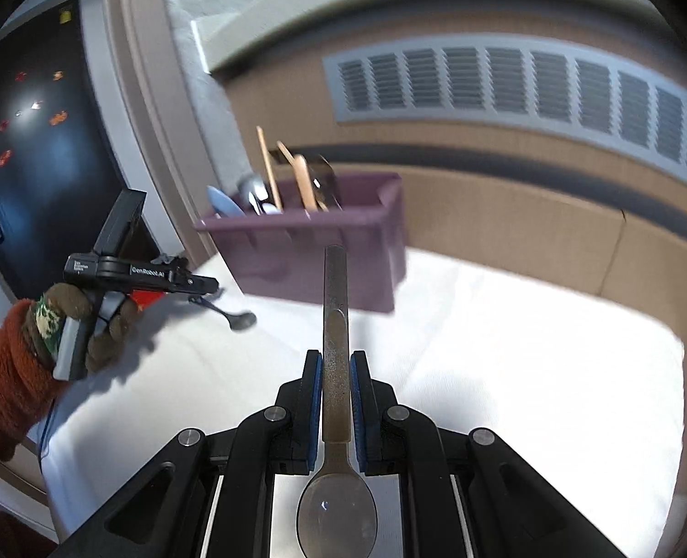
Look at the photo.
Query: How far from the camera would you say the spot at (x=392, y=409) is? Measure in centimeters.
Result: 8.0 cm
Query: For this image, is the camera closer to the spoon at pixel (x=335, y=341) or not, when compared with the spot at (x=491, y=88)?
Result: yes
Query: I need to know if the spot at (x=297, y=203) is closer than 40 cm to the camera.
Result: yes
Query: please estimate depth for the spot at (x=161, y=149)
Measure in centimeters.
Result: 30.6 cm
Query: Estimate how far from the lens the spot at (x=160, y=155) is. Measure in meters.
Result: 0.328 m
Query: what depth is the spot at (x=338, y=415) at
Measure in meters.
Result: 0.099 m
